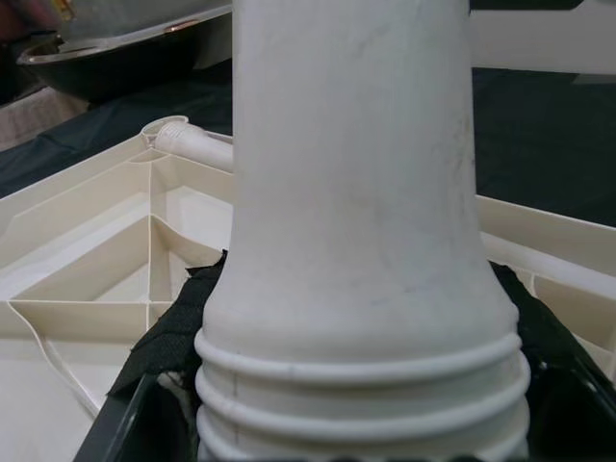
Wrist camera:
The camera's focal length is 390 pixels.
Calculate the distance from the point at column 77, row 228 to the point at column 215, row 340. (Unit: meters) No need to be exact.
0.33 m
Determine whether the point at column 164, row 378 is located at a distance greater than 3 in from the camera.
nope
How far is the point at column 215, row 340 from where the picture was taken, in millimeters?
61 mm
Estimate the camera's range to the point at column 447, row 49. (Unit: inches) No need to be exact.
2 in
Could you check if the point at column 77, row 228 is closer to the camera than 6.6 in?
nope
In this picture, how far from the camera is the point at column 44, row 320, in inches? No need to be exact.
9 in
